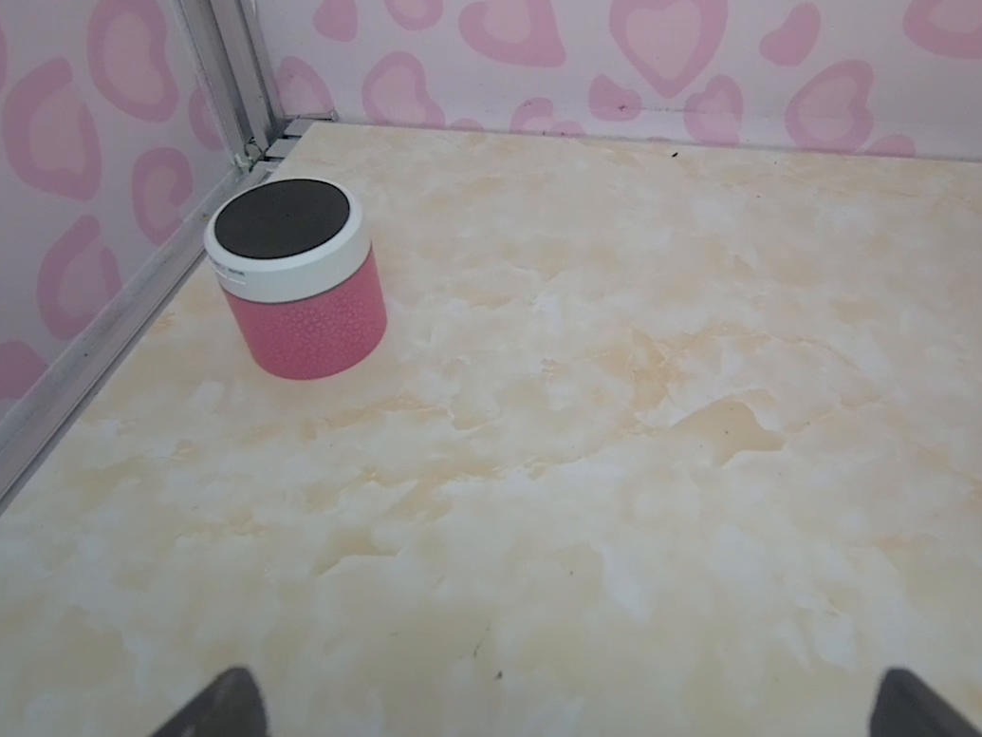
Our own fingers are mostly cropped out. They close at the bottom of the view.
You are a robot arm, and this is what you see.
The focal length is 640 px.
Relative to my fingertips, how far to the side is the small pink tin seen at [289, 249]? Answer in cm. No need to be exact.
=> Left by 10cm.
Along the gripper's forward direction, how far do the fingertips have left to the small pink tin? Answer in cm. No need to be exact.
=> 17cm.
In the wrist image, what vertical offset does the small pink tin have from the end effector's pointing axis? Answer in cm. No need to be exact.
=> Up by 1cm.
